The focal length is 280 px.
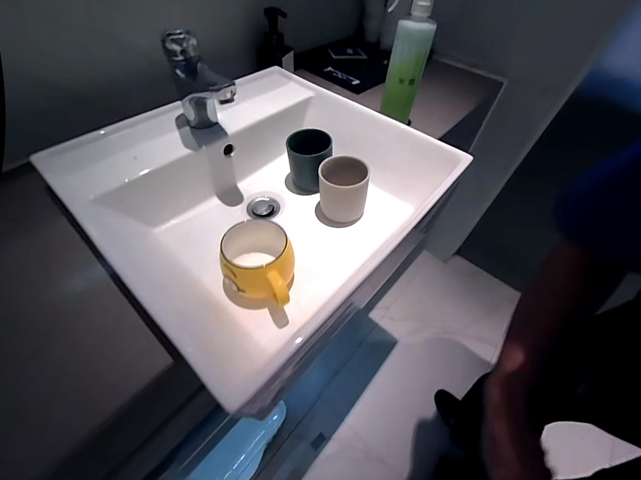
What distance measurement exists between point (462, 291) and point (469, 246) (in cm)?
21.3

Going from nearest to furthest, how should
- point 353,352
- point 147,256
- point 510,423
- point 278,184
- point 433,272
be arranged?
1. point 510,423
2. point 147,256
3. point 278,184
4. point 353,352
5. point 433,272

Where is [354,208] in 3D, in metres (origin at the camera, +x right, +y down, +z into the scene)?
(0.062, -0.058, 0.506)

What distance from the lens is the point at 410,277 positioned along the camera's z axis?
1.302 meters

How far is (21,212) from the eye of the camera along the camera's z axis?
17.71 inches

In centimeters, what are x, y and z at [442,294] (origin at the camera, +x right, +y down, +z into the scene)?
(55.4, 24.7, 127.2)

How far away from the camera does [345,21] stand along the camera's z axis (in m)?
0.920

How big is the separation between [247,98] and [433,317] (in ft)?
3.619

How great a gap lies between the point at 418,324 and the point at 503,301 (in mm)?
419

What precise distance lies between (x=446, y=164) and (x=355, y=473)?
0.932 m

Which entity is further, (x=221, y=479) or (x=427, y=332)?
(x=427, y=332)

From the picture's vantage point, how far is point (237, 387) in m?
0.253

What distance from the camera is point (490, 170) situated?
0.992 meters

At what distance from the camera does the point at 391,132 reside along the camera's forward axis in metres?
0.515

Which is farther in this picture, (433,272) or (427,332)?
(433,272)

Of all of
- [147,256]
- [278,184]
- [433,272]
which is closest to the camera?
[147,256]

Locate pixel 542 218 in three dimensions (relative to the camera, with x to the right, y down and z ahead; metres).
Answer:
(0.767, -0.075, 0.972)

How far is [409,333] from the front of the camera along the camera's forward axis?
1179 millimetres

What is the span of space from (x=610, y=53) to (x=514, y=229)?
1.806 ft

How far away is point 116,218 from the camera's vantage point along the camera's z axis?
15.90 inches

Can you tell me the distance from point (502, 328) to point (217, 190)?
1.259m

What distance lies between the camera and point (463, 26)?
698 mm

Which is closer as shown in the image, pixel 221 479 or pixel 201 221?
pixel 201 221
